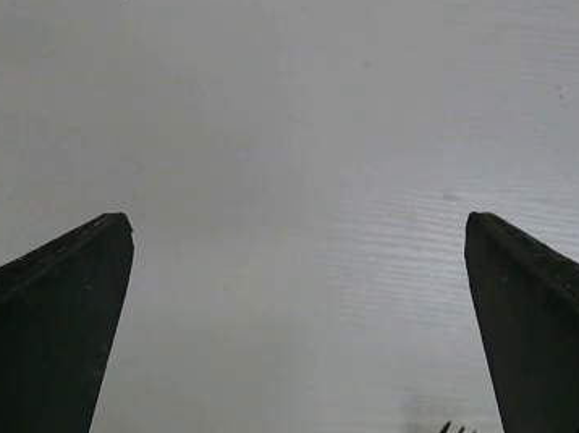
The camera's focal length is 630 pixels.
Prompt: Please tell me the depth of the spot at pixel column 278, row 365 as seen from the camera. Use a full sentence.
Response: The camera is separated from the spot at pixel column 278, row 365 by 0.282 m.

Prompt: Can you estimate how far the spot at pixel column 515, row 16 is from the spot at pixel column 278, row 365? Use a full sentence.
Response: The straight-line distance between the spot at pixel column 278, row 365 and the spot at pixel column 515, row 16 is 0.212 m.

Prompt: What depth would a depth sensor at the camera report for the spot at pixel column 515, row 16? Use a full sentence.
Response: The estimated depth of the spot at pixel column 515, row 16 from the camera is 0.318 m.

